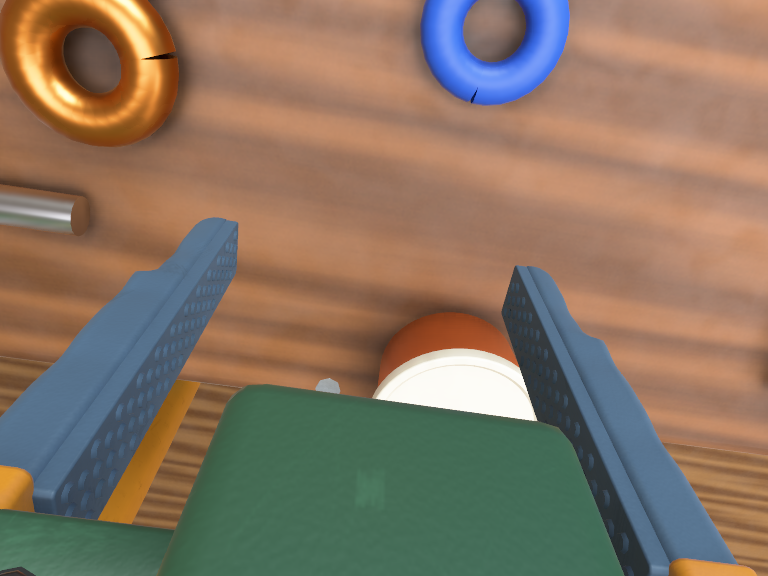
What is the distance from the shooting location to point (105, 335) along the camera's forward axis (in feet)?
0.341

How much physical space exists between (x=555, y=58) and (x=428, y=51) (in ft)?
0.212

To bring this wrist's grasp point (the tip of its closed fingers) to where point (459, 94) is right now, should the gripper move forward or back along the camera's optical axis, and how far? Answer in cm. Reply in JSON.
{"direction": "forward", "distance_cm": 12.8}

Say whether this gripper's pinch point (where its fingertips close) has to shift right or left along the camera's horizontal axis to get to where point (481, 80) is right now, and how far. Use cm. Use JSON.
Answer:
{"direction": "right", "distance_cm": 5.3}

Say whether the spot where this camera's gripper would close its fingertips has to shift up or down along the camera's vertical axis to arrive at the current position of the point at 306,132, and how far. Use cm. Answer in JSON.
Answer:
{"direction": "up", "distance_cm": 8.4}

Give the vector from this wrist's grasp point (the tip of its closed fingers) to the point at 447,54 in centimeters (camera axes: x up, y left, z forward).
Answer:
(11.2, -3.5, 11.6)

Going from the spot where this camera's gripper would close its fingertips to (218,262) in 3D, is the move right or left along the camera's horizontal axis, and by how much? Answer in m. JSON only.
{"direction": "left", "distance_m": 0.039}

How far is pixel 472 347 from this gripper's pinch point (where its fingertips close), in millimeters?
181

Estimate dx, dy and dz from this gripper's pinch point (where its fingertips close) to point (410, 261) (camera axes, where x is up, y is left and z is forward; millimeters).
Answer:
(11, -20, 193)

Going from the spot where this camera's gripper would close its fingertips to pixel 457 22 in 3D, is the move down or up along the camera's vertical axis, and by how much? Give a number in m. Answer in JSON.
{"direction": "up", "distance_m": 0.126}

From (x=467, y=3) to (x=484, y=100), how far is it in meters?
0.047

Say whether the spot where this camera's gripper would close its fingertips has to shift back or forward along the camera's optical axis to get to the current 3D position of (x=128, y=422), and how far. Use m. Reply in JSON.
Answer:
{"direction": "back", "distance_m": 0.071}

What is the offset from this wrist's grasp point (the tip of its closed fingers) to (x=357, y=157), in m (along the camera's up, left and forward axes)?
(0.071, 0.013, 0.162)

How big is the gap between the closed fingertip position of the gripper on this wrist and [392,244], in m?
0.189

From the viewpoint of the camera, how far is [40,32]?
0.278 m

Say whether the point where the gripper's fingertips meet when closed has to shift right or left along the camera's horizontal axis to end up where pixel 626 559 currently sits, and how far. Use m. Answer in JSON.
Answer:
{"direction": "right", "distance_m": 0.039}

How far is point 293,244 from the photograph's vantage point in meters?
0.357

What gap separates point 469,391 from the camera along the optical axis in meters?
0.331

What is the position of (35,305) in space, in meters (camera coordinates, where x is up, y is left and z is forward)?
(-0.012, 0.234, 0.379)

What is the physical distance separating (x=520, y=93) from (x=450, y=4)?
5.7cm
